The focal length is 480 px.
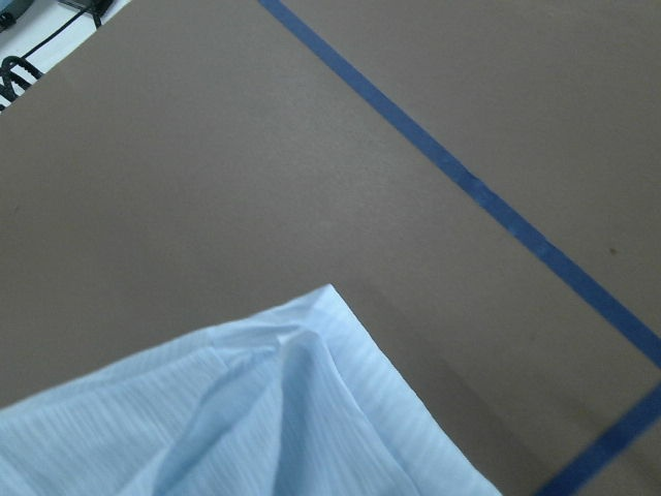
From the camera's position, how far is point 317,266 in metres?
0.255

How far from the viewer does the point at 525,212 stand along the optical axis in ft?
0.785

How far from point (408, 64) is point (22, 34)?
453 millimetres

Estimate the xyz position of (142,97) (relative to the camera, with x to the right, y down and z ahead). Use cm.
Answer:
(-12.7, -9.9, 31.9)

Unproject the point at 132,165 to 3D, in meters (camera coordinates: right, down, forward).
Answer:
(-0.127, -0.051, 0.304)

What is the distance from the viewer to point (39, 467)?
10.13 inches

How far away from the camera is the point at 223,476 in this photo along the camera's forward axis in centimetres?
23.3

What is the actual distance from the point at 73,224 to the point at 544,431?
288 millimetres

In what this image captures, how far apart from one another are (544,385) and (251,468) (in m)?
0.142

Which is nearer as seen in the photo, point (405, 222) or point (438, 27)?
point (405, 222)

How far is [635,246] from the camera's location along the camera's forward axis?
8.76 inches

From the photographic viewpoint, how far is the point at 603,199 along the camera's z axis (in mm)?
232

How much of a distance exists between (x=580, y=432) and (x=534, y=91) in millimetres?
172

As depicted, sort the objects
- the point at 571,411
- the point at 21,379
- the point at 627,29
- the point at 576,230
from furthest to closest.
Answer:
the point at 21,379 > the point at 627,29 > the point at 576,230 > the point at 571,411

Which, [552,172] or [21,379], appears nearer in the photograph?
[552,172]

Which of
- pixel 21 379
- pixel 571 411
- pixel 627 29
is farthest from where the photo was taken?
pixel 21 379

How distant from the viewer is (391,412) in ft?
0.697

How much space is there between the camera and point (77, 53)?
0.346 metres

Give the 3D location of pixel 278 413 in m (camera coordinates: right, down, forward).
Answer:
(-0.026, 0.081, 0.231)

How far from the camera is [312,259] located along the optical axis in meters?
0.257

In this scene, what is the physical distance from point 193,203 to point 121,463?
146 millimetres

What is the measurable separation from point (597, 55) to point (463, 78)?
7.0 centimetres
